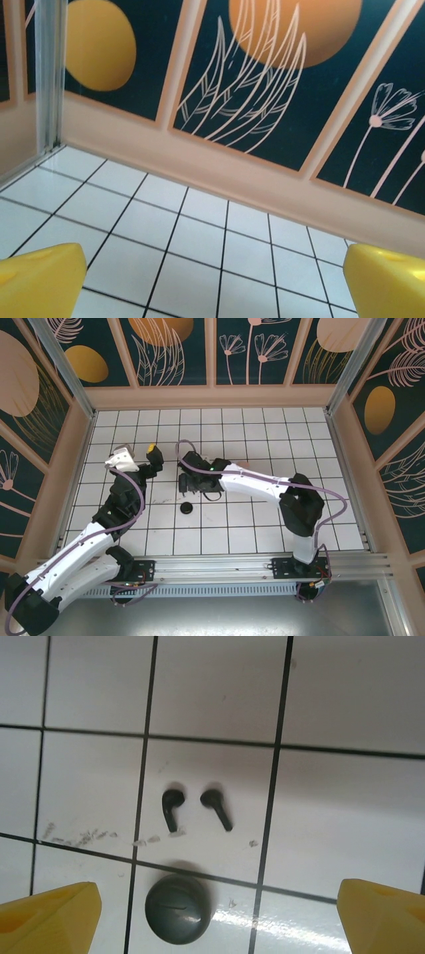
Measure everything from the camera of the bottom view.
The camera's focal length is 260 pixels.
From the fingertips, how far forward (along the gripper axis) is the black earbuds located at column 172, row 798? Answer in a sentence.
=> Along the gripper's pointing direction, the black earbuds located at column 172, row 798 lies ahead of the fingertips by 10 cm.
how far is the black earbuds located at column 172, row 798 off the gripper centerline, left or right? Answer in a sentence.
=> Compared with the fingertips, the black earbuds located at column 172, row 798 sits off to the side by 3 cm to the left.
